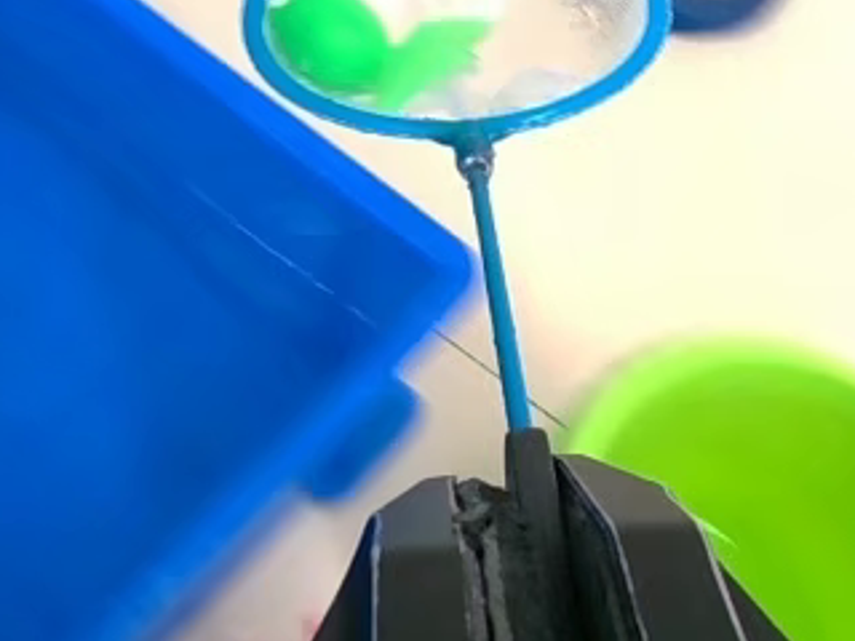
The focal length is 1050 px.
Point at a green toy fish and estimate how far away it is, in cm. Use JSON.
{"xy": [329, 41], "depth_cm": 18.7}
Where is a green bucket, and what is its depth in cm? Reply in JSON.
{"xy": [834, 503], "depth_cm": 28.0}
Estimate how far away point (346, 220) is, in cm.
27.6
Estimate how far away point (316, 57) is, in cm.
18.5
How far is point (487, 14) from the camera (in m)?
0.188
